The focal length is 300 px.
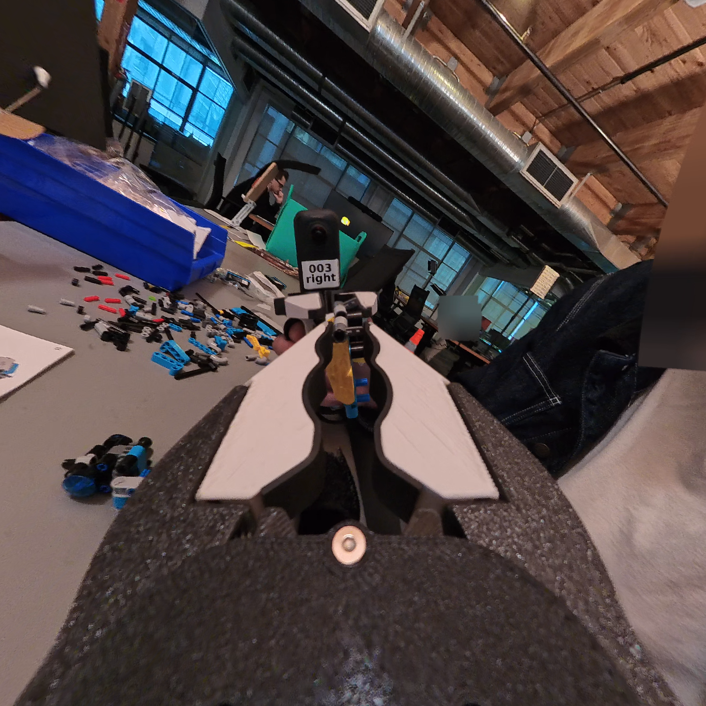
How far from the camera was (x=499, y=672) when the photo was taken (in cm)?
3.9

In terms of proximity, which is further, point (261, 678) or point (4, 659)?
point (4, 659)

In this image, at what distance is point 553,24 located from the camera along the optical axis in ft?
8.37

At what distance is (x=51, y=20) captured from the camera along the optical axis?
1.010 ft

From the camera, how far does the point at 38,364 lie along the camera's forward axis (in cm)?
22.8

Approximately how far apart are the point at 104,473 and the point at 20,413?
0.08 meters

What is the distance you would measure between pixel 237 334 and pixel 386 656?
0.45m

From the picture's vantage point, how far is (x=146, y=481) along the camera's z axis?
0.216 feet

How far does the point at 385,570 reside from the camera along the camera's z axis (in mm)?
48

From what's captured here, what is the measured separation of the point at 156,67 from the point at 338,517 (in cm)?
715.5

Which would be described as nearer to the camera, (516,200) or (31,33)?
(31,33)

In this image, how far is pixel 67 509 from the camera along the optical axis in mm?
163

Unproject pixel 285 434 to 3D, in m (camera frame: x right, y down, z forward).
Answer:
(-0.018, 0.021, 0.077)

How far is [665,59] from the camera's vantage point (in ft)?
7.17

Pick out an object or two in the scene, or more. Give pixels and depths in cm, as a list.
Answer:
- blue bin (95,214): 40.1 cm
- grey table (95,401): 23.0 cm

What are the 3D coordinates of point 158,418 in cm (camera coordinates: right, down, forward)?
(-16.3, 5.5, 24.8)

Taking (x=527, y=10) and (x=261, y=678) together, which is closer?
(x=261, y=678)

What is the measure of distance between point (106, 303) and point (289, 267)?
0.97 m
